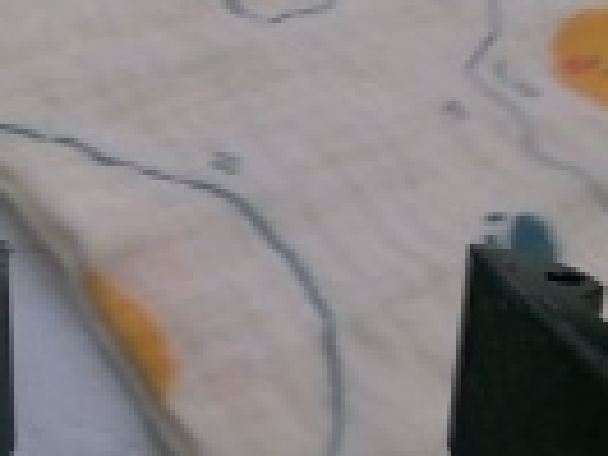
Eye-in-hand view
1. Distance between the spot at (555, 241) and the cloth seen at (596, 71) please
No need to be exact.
5 centimetres
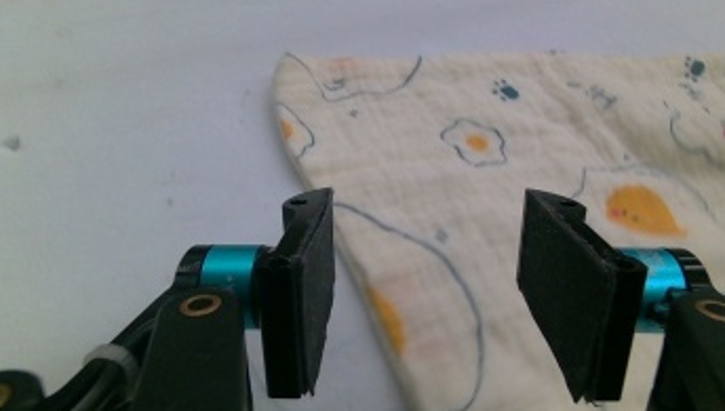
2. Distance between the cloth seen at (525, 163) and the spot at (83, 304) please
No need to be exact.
18 centimetres
